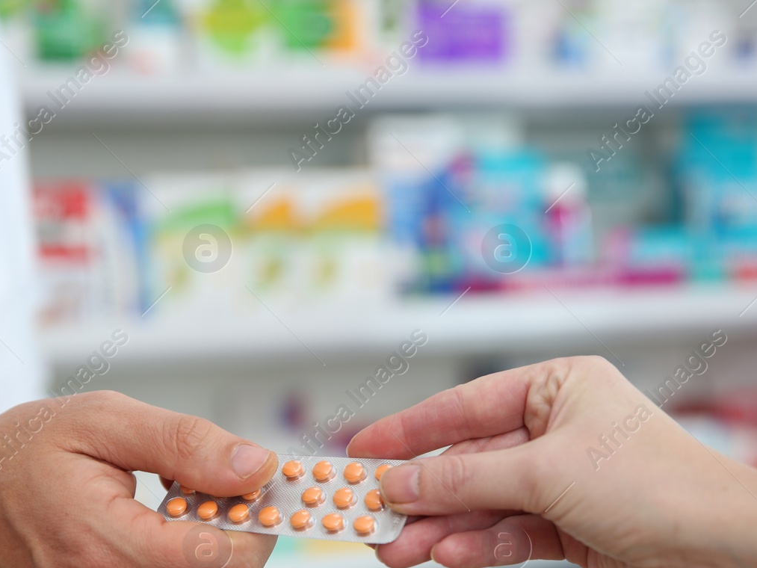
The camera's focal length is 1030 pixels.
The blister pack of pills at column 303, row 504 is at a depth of 39.3 centimetres.
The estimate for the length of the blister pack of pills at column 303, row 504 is 9.5 centimetres.
